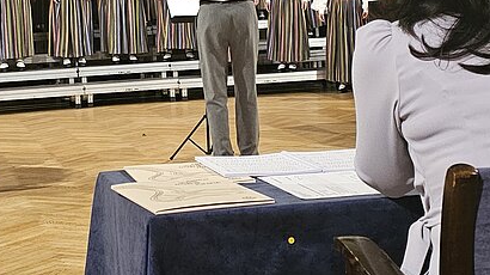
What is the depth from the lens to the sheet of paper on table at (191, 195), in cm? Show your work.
Opposite edges: (125, 198), (269, 197)
True size across the view ≈ 22.0 cm
Apparent size = √((269 − 125)² + (198 − 197)²) = 144 px
Focal length ≈ 1200 px
Distance from the camera = focal length × true size / apparent size = 1200 × 22.0 / 144 = 183.3 cm
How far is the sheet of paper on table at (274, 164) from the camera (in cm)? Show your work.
Opposite edges: (198, 164), (354, 156)
True size across the view ≈ 27.7 cm
Apparent size = √((354 − 198)² + (164 − 156)²) = 156 px
Distance from the camera = focal length × true size / apparent size = 1200 × 27.7 / 156 = 213.1 cm
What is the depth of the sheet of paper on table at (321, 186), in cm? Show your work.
Opposite edges: (265, 180), (377, 192)
True size across the view ≈ 18.1 cm
Apparent size = √((377 − 265)² + (192 − 180)²) = 113 px
Distance from the camera = focal length × true size / apparent size = 1200 × 18.1 / 113 = 192.2 cm
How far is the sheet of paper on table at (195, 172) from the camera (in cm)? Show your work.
Opposite edges: (135, 182), (249, 175)
True size across the view ≈ 19.6 cm
Apparent size = √((249 − 135)² + (182 − 175)²) = 114 px
Distance from the camera = focal length × true size / apparent size = 1200 × 19.6 / 114 = 206.3 cm
